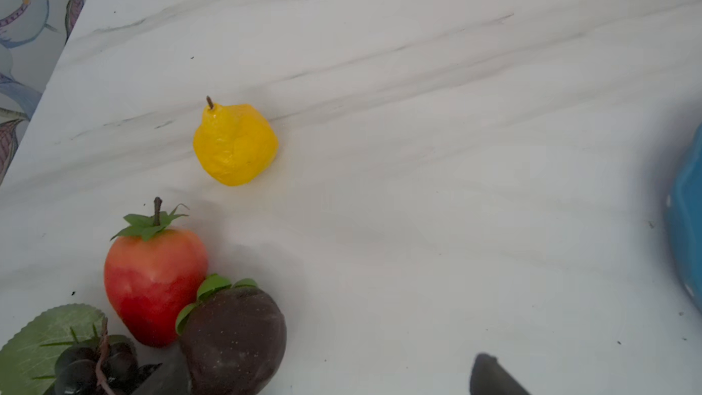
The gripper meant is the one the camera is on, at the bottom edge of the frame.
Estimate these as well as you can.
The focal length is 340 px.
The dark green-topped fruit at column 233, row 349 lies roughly 10.1 cm from the fingertips.
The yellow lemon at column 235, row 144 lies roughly 15.6 cm from the fingertips.
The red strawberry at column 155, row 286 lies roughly 14.2 cm from the fingertips.
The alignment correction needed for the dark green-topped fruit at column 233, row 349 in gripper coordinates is 5.1 cm to the left and 6.5 cm down.
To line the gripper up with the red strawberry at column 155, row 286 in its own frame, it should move 10.1 cm to the left and 5.0 cm down.
